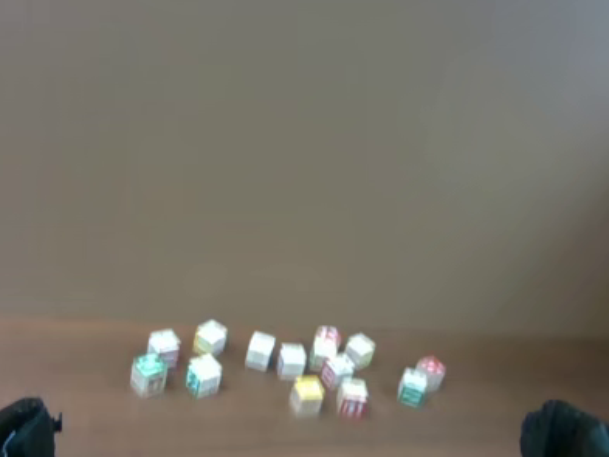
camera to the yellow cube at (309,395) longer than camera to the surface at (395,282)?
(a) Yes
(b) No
b
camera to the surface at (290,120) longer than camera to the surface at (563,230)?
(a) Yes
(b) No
b
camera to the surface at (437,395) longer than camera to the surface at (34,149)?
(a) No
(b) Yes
b
